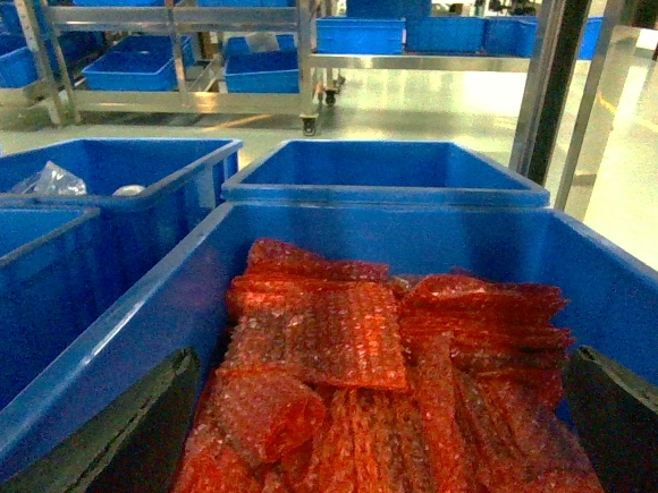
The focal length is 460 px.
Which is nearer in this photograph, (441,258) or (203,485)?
(203,485)

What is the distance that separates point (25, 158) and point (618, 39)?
3.079ft

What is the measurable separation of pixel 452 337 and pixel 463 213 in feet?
0.54

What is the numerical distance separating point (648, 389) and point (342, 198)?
41.9 cm

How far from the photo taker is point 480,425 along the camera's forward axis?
0.31 m

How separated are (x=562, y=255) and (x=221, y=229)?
1.056 feet

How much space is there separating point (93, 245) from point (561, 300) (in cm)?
44.6

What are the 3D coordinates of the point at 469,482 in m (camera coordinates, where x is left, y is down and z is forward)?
(-0.078, 0.132, 0.249)

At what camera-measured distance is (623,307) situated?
1.079ft

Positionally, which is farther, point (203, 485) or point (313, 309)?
point (313, 309)

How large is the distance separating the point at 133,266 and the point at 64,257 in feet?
0.38

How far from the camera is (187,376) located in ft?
0.30

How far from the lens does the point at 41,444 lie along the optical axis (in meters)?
0.18

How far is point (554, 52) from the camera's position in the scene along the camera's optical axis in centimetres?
66.6

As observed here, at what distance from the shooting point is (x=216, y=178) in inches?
30.36

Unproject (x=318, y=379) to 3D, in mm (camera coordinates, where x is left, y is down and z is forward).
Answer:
(7, 93, 316)

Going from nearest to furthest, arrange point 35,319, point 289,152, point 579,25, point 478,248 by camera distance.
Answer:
point 35,319
point 478,248
point 579,25
point 289,152

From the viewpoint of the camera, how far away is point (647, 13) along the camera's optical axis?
59.7 cm

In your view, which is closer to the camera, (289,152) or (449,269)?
(449,269)

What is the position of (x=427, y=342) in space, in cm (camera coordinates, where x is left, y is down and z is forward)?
(-7.9, 7.8, 36.6)

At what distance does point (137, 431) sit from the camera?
7.4 cm

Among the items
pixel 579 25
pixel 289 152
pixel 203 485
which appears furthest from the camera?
pixel 289 152

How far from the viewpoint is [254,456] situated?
25.6 cm
